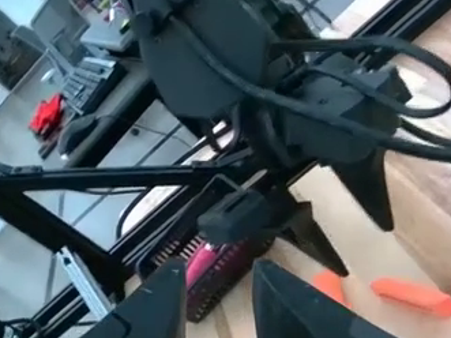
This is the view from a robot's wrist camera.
Break down the path from the hand to the orange stick at pixel (427, 299) into its three gripper-frame parts.
A) 16.6 cm to the right, 11.9 cm up, 17.3 cm forward B) 16.6 cm to the left, 11.9 cm down, 17.3 cm forward C) 16.6 cm to the right, 11.9 cm down, 17.3 cm forward D) 16.6 cm to the left, 11.9 cm up, 17.3 cm forward
C
